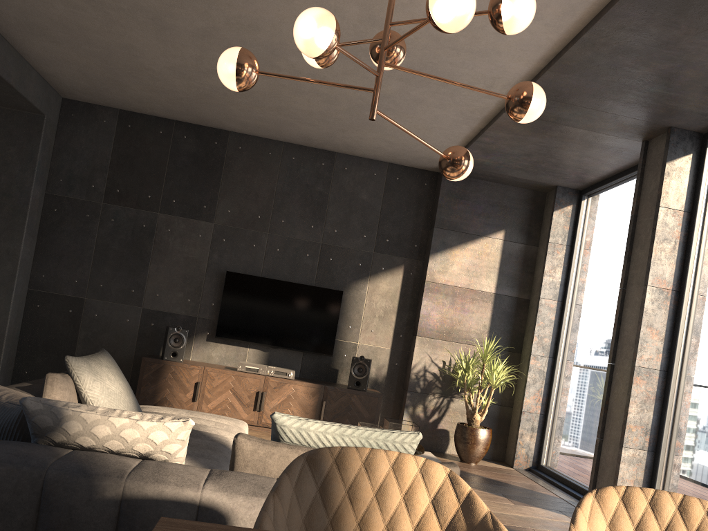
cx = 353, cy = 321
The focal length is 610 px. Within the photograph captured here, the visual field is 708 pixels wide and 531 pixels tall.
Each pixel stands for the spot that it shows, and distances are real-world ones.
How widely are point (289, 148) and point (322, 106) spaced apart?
4.22 ft

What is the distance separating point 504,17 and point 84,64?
4315 mm

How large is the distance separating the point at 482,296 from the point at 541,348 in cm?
84

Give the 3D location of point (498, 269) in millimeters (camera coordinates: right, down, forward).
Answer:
(1590, -573, 6704)

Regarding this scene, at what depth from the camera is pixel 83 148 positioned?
6.41 meters

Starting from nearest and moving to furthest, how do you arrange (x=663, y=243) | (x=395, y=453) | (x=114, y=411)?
(x=395, y=453) < (x=114, y=411) < (x=663, y=243)

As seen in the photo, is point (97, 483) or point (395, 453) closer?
point (395, 453)

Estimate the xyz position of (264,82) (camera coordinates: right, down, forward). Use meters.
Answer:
(-0.75, -2.00, 5.11)

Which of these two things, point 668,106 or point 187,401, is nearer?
point 668,106

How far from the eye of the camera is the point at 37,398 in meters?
1.86

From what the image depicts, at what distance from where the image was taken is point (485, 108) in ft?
16.1

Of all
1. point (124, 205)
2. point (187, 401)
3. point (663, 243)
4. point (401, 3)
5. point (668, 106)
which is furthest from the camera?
point (124, 205)

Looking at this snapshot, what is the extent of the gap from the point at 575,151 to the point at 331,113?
220 centimetres

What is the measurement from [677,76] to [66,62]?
489 cm

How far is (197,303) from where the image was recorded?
6528 mm

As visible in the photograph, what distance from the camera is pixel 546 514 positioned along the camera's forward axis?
457 centimetres

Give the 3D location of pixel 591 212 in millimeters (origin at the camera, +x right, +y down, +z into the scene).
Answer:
(2422, -1110, 6227)

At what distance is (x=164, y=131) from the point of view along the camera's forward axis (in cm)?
651

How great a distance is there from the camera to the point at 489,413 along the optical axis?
21.9 ft

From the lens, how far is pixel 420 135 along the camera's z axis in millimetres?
5749

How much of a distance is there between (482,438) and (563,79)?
3446 millimetres

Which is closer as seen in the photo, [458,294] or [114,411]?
[114,411]

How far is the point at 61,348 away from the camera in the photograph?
20.9ft
